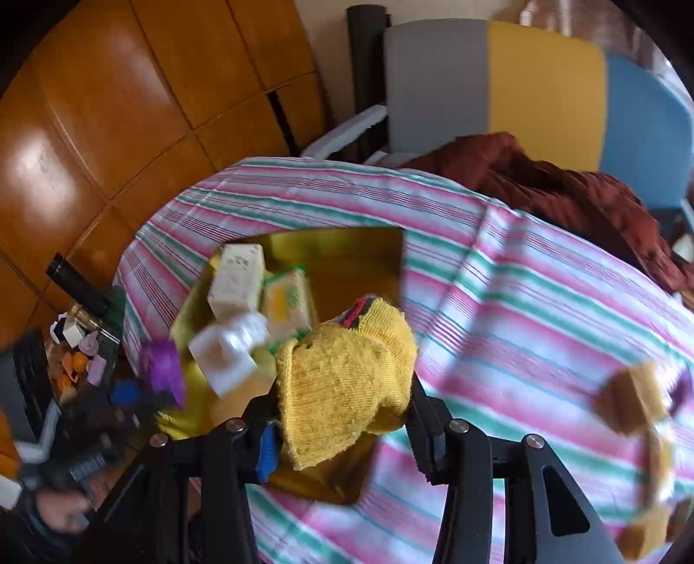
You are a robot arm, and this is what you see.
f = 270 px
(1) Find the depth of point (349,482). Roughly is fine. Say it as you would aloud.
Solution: twenty centimetres
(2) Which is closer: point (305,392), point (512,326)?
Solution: point (305,392)
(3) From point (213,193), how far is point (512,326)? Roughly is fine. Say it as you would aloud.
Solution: seventy-four centimetres
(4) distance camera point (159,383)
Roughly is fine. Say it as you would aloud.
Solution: seventeen centimetres
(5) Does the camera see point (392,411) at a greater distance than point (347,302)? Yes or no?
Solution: no
